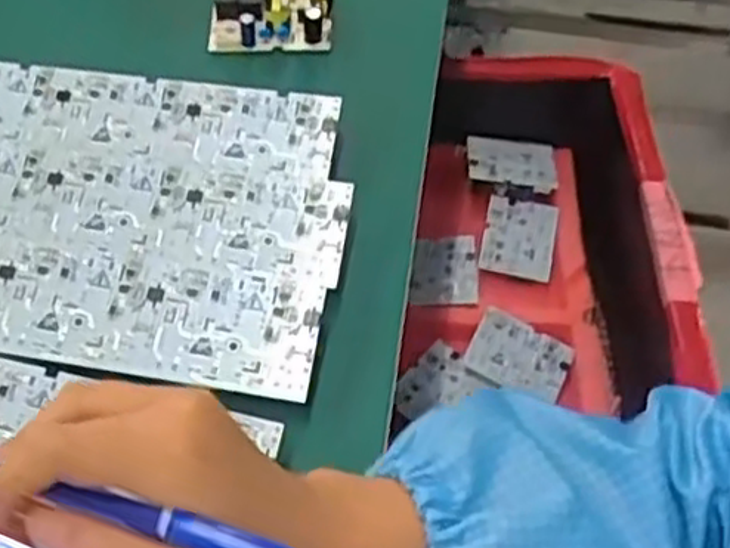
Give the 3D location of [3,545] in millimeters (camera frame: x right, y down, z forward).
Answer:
(-132, 100, 328)

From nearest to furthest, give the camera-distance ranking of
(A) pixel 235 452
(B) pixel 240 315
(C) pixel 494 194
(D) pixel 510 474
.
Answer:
(A) pixel 235 452 → (D) pixel 510 474 → (B) pixel 240 315 → (C) pixel 494 194

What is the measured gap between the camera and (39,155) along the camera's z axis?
510 mm

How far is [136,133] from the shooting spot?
0.532m

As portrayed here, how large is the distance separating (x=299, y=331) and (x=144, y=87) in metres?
0.191

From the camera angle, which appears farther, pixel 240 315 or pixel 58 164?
pixel 58 164

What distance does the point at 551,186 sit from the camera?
86.9cm

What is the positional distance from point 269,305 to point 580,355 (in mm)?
392

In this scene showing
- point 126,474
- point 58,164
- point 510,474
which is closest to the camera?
point 126,474

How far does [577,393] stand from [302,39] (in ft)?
1.202

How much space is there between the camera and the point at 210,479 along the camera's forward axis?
0.311 meters

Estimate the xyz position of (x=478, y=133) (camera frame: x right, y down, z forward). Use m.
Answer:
(0.103, -0.130, 0.880)

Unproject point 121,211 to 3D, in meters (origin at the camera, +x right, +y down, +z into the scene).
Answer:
(-0.132, -0.034, 0.495)

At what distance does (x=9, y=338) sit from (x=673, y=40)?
142.3 centimetres

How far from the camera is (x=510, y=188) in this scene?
0.867 meters

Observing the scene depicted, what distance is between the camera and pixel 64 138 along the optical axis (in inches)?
20.59

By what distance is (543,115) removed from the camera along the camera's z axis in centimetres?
87.5

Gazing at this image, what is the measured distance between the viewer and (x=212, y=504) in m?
0.306

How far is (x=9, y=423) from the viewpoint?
41.7cm

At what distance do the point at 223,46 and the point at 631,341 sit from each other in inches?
22.75

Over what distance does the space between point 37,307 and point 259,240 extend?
0.391 ft

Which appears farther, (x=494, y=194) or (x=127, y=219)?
(x=494, y=194)

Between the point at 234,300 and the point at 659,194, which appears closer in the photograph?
the point at 234,300
